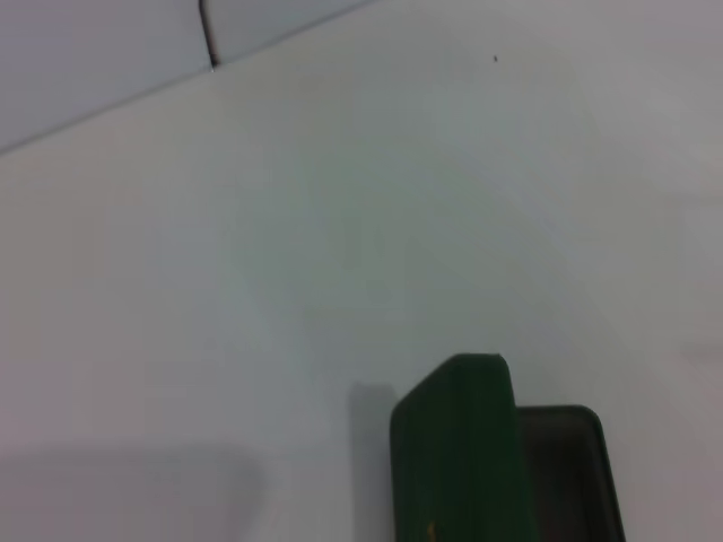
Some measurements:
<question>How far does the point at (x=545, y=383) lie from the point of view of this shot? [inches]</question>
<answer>11.0 in</answer>
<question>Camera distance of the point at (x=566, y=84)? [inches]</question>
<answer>13.9 in</answer>
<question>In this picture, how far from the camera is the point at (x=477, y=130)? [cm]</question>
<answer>33.7 cm</answer>
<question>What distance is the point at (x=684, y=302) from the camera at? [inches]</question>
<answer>11.7 in</answer>
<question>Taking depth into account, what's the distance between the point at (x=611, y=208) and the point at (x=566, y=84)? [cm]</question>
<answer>7.5 cm</answer>
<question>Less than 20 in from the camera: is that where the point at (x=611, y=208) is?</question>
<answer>Yep</answer>
